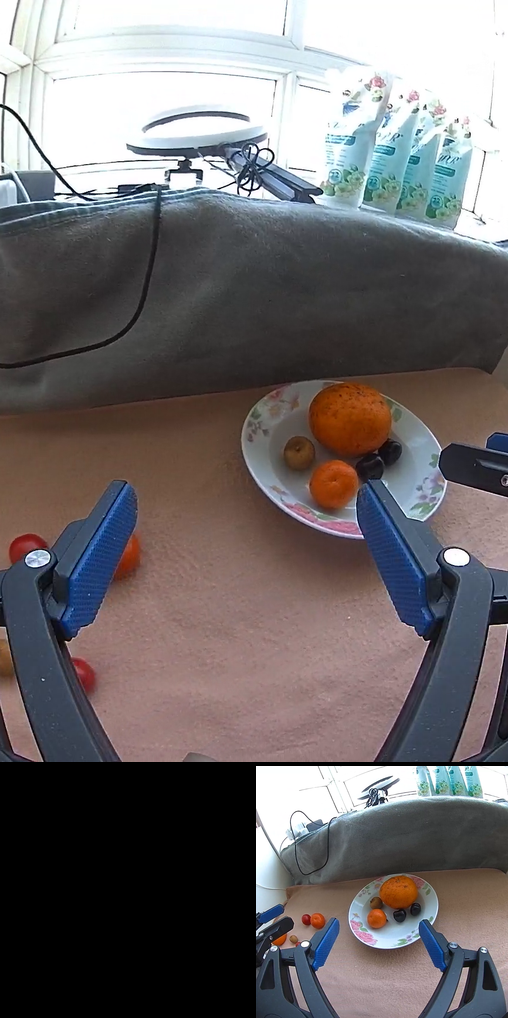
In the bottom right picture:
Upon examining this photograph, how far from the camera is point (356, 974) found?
174 millimetres

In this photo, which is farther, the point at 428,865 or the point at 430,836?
the point at 428,865

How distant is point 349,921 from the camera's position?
0.743ft

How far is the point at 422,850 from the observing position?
0.786 ft

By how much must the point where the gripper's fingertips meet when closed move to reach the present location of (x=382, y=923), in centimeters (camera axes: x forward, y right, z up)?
(8.4, 0.4, -2.6)

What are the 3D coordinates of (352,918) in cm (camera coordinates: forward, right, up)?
(23.3, -6.0, -5.5)

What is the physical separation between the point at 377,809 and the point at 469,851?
223 mm

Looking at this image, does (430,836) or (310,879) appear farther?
(310,879)

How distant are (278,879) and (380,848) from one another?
490 millimetres

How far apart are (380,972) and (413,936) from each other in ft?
0.276

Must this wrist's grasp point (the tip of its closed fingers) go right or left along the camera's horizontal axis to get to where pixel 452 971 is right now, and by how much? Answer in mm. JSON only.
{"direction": "right", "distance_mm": 43}

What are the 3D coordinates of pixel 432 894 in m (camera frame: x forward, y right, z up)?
(0.217, 0.098, -0.005)

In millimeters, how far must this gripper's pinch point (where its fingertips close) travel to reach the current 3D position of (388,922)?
106

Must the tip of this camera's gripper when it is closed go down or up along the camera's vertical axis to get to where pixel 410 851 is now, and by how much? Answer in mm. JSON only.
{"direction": "up", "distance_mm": 121}

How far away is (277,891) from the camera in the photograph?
15.26 inches

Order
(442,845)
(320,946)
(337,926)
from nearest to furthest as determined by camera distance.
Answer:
1. (320,946)
2. (337,926)
3. (442,845)

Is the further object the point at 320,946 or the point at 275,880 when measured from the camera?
the point at 275,880

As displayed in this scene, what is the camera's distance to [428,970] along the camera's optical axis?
14.8cm

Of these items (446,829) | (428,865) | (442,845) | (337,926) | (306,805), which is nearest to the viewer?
(337,926)

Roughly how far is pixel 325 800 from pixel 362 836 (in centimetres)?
86.2

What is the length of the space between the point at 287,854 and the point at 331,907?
310mm

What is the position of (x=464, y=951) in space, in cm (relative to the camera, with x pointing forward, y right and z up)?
(6.4, 6.0, -4.4)

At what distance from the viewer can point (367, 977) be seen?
166mm

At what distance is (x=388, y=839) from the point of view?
23.2 centimetres

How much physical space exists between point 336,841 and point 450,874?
0.964 feet

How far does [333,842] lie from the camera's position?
10.67 inches

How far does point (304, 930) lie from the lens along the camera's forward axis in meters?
0.288
